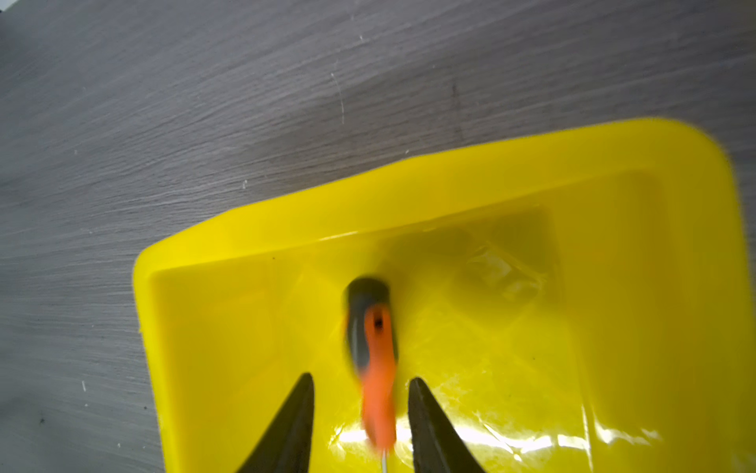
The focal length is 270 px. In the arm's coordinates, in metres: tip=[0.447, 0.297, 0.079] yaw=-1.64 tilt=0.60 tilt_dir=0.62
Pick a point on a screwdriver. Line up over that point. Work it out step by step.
Screwdriver: pixel (378, 369)
Spot straight below the gripper: (404, 332)
Gap right in the image ≈ -0.008 m
Gap up in the image ≈ -0.012 m
Image right, in the arm's axes = (cos(yaw), sin(yaw)) = (cos(-1.64), sin(-1.64)) = (-0.069, -0.998)
Image up, in the arm's axes = (-sin(yaw), cos(yaw)) = (0.998, -0.069)
Move = gap right × image right + gap up × image up = -0.008 × (-0.069, -0.998) + (-0.012) × (0.998, -0.069) = (-0.011, 0.009) m
Target = tip + move = (0.447, 0.297) + (-0.011, 0.009) = (0.436, 0.306) m
Distance to move = √((-0.011)² + 0.009²) = 0.014 m
Lined up before the move (within 0.02 m)? 0.014 < 0.02, so yes
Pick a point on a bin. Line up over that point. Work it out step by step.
Bin: pixel (450, 180)
Spot straight below the gripper: (404, 332)
Gap right in the image ≈ 0.030 m
Gap up in the image ≈ 0.063 m
Image right, in the arm's axes = (cos(yaw), sin(yaw)) = (cos(-1.64), sin(-1.64)) = (-0.069, -0.998)
Image up, in the arm's axes = (-sin(yaw), cos(yaw)) = (0.998, -0.069)
Move = gap right × image right + gap up × image up = 0.030 × (-0.069, -0.998) + 0.063 × (0.998, -0.069) = (0.061, -0.034) m
Target = tip + move = (0.447, 0.297) + (0.061, -0.034) = (0.508, 0.263) m
Distance to move = √(0.061² + (-0.034)²) = 0.070 m
Lined up before the move (within 0.02 m)? 0.070 ≥ 0.02, so no
